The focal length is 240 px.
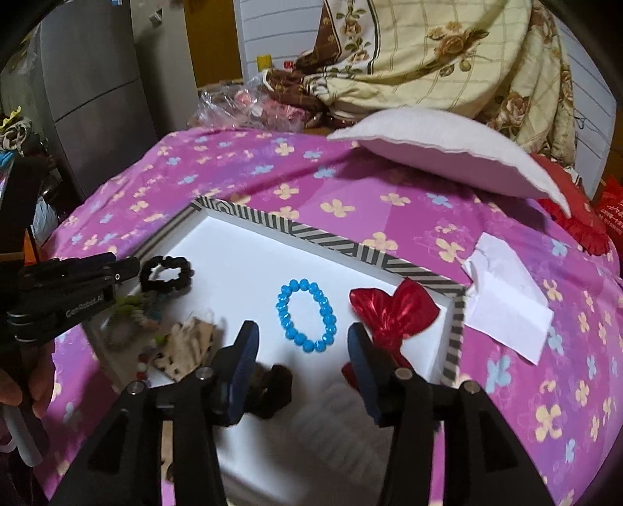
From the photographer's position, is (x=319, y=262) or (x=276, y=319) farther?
(x=319, y=262)

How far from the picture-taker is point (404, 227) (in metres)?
0.281

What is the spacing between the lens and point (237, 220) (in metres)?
0.286

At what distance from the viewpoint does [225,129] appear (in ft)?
1.994

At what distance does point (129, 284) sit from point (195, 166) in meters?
0.332

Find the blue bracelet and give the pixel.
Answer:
[307, 319]

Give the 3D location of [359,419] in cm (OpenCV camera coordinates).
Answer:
(3.4, 8.9, 11.6)

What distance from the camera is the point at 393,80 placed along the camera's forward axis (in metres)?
0.533

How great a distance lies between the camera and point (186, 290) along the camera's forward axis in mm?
235

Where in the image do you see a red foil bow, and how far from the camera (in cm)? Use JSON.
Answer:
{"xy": [393, 311], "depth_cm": 18.1}

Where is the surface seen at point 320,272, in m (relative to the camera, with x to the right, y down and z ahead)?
(0.020, 0.006, 0.239)

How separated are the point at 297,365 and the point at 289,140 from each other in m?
0.493

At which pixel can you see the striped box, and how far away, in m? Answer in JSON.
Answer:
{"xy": [343, 245], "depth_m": 0.223}

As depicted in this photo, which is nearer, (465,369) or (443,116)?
(465,369)

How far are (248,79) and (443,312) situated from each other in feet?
3.988

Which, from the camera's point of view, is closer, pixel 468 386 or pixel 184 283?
pixel 468 386

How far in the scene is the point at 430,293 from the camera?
0.199m

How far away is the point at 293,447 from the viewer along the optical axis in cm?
13.6

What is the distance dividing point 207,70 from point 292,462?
4.785 feet

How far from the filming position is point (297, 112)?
0.618 metres
